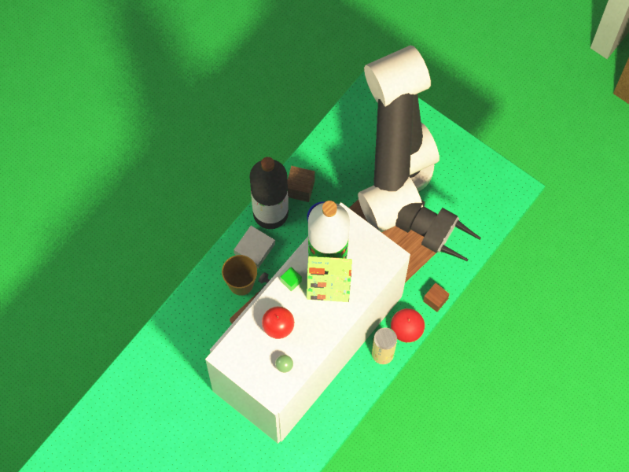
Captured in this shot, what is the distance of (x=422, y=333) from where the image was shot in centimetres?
355.3

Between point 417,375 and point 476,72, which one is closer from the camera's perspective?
point 417,375

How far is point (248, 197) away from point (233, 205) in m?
0.050

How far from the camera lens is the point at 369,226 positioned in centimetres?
338.8

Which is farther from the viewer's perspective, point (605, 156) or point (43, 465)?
point (605, 156)

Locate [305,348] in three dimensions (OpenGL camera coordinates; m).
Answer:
(-0.020, -0.247, -3.287)

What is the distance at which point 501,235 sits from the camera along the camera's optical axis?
144.91 inches

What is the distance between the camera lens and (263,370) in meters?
3.269

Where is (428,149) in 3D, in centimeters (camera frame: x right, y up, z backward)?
(27.6, 21.0, -360.0)

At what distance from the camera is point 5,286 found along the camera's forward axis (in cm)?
427.0

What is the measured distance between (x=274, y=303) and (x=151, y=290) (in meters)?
1.018

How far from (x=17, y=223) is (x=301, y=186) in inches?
42.46

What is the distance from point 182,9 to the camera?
459.1cm

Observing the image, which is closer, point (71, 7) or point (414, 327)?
point (414, 327)

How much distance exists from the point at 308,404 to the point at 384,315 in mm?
293

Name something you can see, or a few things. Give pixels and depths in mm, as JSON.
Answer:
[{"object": "cube", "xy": [435, 297], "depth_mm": 3577}, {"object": "cup", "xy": [240, 274], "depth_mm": 3637}]

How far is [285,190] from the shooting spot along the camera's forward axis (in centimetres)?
351.7

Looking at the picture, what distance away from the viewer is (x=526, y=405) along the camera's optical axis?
4.156 m
